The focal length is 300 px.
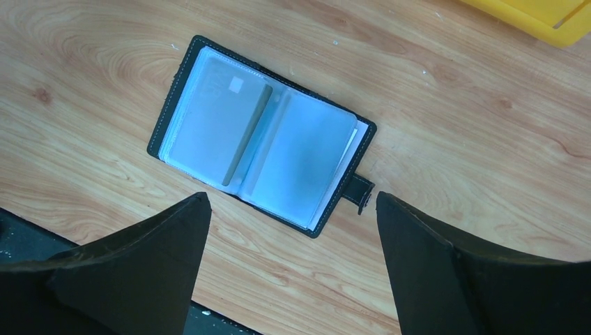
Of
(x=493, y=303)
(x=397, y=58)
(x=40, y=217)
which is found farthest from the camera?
(x=40, y=217)

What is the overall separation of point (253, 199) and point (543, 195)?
8.75 inches

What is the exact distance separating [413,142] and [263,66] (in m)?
0.129

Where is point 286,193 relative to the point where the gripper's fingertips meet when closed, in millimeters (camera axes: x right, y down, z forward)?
(1, 4, 87)

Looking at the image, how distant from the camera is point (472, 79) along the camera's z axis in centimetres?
21.7

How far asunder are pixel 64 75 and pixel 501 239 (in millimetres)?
380

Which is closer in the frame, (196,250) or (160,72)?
(196,250)

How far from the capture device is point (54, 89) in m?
0.252

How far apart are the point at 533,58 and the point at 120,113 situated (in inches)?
12.57

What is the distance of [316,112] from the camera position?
0.734 feet

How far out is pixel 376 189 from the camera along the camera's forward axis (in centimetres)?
23.7

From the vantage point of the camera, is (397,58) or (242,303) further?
(242,303)

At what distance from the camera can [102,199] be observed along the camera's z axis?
26.3 cm

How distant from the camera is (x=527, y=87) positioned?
0.214m

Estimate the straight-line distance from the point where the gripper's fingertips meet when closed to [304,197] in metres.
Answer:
0.089

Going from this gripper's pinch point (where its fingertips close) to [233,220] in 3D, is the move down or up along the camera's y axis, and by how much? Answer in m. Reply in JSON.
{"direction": "down", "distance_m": 0.028}

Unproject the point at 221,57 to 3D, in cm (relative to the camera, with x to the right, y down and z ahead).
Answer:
(-5.3, -8.1, 22.3)

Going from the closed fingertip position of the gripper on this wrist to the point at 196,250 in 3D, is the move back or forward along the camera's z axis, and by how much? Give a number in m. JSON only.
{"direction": "back", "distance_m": 0.019}

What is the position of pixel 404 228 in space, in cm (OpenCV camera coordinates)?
(4.1, 2.3, 11.0)

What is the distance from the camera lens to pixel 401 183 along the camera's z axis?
9.21 inches

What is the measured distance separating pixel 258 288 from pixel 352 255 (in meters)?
0.088

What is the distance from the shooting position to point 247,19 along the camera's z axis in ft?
0.744

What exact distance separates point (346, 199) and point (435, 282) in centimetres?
15.4

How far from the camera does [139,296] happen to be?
8.3cm

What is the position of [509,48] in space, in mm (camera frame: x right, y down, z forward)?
(155, -84, 211)

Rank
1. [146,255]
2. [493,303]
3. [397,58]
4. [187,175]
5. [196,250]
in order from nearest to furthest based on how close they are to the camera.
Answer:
[493,303] < [146,255] < [196,250] < [397,58] < [187,175]
